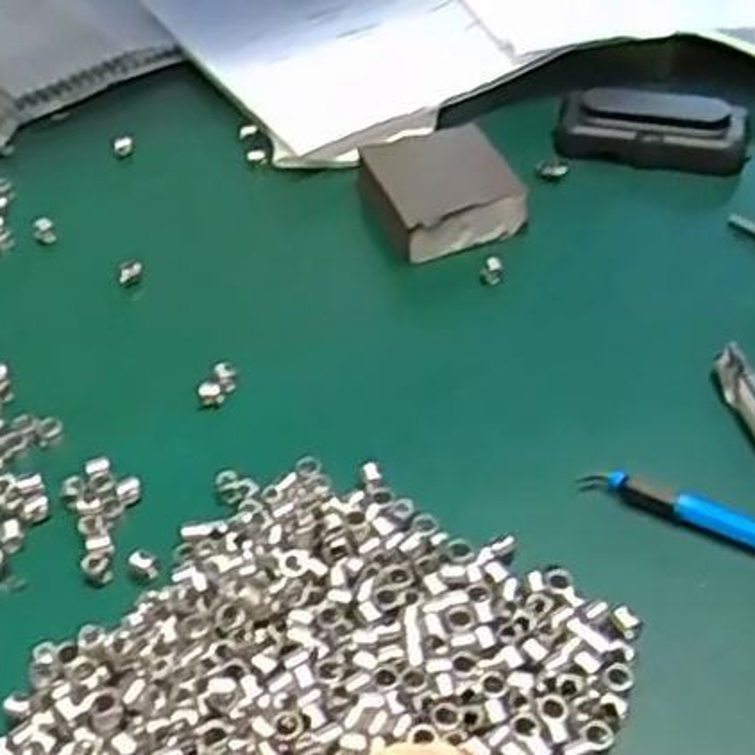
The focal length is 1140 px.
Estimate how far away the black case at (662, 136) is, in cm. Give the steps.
Endpoints: (557, 121), (748, 140)
Physical size: about 11.3 cm
Size in the image = sqrt((748 - 557)^2 + (140 - 121)^2) = 192 px
Depth = focal length * physical size / size in the image = 1140 * 11.3 / 192 = 67.1 cm
